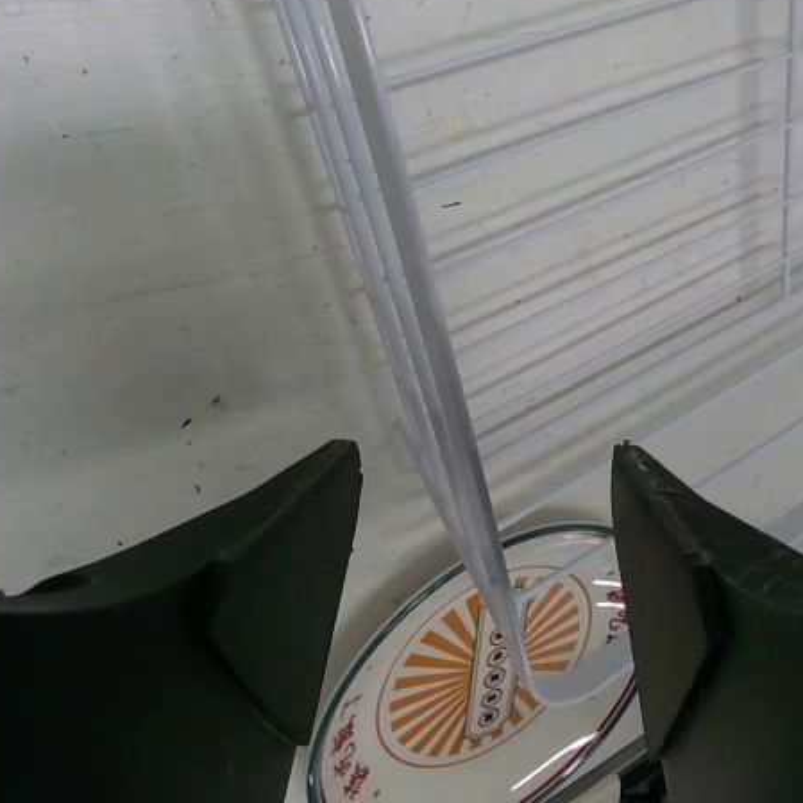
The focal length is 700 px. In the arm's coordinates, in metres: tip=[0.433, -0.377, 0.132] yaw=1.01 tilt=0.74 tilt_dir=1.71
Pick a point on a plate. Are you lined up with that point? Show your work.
Plate: at (431, 718)
Going straight down, the gripper lands at: (301, 315)
Gap right in the picture ≈ 0.038 m
Gap up in the picture ≈ -0.221 m
Picture right, in the arm's axes = (cos(yaw), sin(yaw)) = (cos(1.01), sin(1.01)) = (0.532, 0.847)
Picture up, in the arm's axes = (-sin(yaw), cos(yaw)) = (-0.847, 0.532)
Move = gap right × picture right + gap up × picture up = 0.038 × (0.532, 0.847) + (-0.221) × (-0.847, 0.532) = (0.207, -0.085) m
New position = tip + move = (0.433, -0.377) + (0.207, -0.085) = (0.640, -0.462) m
Distance to move = √(0.207² + (-0.085)²) = 0.224 m
Lined up (within 0.02 m)? 0.224 ≥ 0.02, so no
